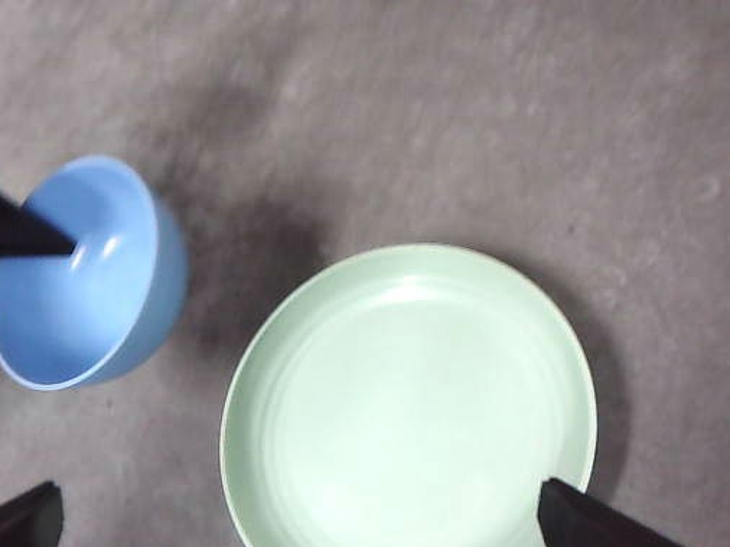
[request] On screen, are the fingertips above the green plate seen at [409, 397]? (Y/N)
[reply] N.
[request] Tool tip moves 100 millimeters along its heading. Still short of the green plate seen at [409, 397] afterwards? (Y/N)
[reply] Y
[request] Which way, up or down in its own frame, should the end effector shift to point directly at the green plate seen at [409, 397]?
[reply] Down.
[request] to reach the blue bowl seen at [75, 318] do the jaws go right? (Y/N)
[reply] N
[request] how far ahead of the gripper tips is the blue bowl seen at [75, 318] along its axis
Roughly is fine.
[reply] About 29 centimeters.
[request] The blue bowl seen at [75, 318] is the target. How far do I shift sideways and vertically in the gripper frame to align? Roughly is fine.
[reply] Left by 14 centimeters, down by 6 centimeters.
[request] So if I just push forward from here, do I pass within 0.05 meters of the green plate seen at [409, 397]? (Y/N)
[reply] N
